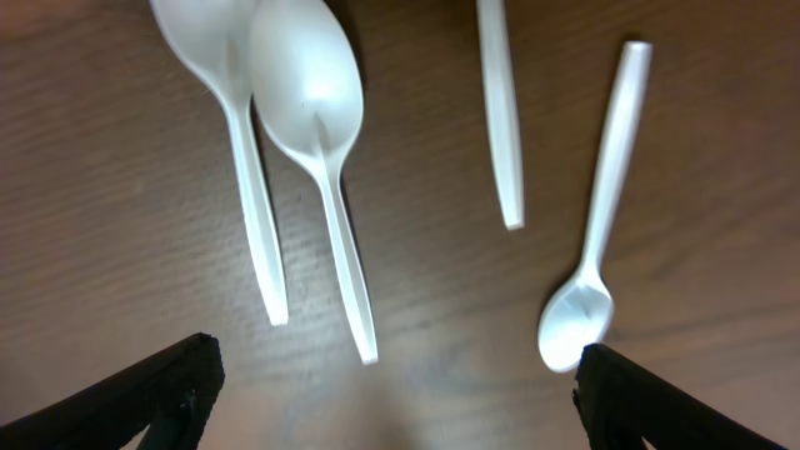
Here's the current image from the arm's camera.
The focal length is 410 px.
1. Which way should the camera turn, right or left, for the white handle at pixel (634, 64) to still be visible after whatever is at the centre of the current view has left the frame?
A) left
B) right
B
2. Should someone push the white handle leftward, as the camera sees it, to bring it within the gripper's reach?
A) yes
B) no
A
